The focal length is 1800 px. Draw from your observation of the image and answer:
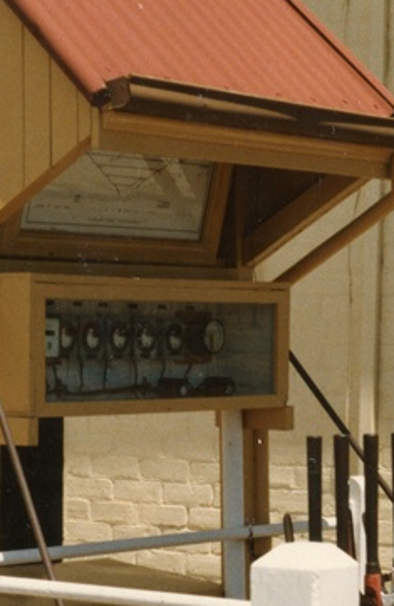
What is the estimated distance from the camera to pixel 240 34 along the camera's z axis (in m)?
4.99

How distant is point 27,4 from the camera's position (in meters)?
4.42

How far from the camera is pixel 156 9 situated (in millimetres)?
4842

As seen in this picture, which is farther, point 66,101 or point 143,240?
point 143,240

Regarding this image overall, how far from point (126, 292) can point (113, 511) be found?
3.14m

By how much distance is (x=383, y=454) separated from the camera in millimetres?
7076

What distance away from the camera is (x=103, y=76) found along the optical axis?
4244 millimetres

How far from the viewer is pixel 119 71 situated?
4.30 m

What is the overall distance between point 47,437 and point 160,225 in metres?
0.72

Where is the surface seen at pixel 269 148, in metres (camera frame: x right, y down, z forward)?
(0.19, -0.39, 4.66)

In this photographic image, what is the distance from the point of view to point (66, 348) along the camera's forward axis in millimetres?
4637

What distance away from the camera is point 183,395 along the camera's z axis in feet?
16.3

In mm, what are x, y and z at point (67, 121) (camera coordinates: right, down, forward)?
(-303, -424, 4280)

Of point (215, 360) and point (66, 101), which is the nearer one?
point (66, 101)

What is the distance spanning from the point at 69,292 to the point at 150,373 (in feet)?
1.31

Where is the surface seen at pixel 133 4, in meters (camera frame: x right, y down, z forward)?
(-0.17, -0.77, 4.76)

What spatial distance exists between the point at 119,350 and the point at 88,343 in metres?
0.13

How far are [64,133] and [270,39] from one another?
1.04m

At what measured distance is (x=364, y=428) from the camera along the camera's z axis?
23.2 feet

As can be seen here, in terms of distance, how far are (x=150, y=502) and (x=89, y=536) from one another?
14.6 inches

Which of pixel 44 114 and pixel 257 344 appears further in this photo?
pixel 257 344
